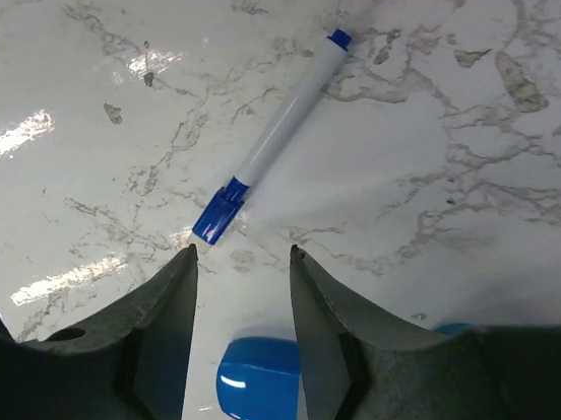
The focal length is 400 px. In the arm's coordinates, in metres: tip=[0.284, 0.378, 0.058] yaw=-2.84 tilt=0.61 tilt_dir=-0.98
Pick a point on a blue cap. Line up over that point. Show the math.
Blue cap: at (217, 216)
Where the gripper would land: (260, 223)
Gap right in the picture ≈ -0.018 m
Gap up in the picture ≈ 0.005 m
Picture right, in the arm's axes = (cos(yaw), sin(yaw)) = (cos(-2.84), sin(-2.84)) = (-0.955, -0.297)
Picture up, in the arm's axes = (-sin(yaw), cos(yaw)) = (0.297, -0.955)
Move = gap right * picture right + gap up * picture up = -0.018 * (-0.955, -0.297) + 0.005 * (0.297, -0.955) = (0.019, 0.001) m
Target = tip + move = (0.284, 0.378) + (0.019, 0.001) = (0.303, 0.379) m
Length of the move = sqrt(0.019^2 + 0.001^2) = 0.019 m
Lined up before the move (within 0.02 m)? 0.019 < 0.02, so yes
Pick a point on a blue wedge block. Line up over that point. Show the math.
Blue wedge block: at (255, 386)
Where the gripper would land: (260, 223)
Gap right in the picture ≈ 0.000 m
Gap up in the picture ≈ -0.077 m
Picture right, in the arm's axes = (cos(yaw), sin(yaw)) = (cos(-2.84), sin(-2.84)) = (-0.955, -0.297)
Picture up, in the arm's axes = (-sin(yaw), cos(yaw)) = (0.297, -0.955)
Move = gap right * picture right + gap up * picture up = 0.000 * (-0.955, -0.297) + (-0.077) * (0.297, -0.955) = (-0.023, 0.074) m
Target = tip + move = (0.284, 0.378) + (-0.023, 0.074) = (0.261, 0.452) m
Length of the move = sqrt((-0.023)^2 + 0.074^2) = 0.077 m
Lined up before the move (within 0.02 m)? 0.077 >= 0.02, so no
